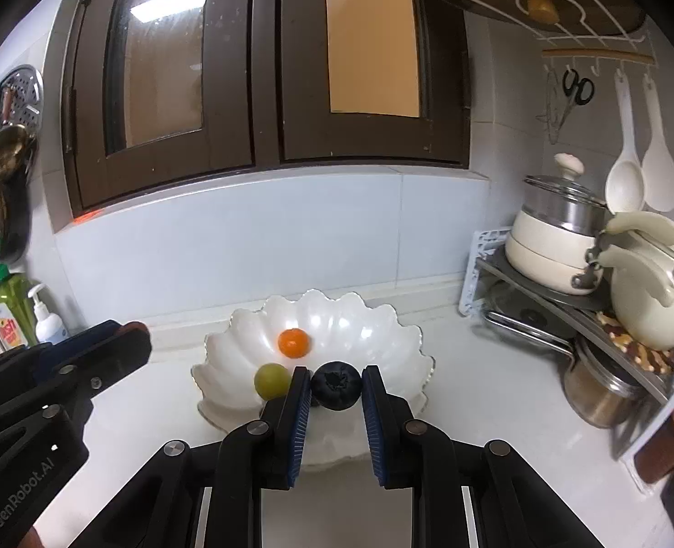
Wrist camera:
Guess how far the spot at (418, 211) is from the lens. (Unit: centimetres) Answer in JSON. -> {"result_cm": 44.1}
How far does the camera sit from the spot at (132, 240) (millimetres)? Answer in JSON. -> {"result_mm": 343}
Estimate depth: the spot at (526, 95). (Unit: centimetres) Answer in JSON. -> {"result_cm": 36.6}
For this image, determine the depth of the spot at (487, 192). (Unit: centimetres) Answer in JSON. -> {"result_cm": 45.3}
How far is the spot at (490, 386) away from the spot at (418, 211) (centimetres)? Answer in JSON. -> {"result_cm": 29.4}
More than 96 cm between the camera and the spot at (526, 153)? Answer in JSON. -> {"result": false}
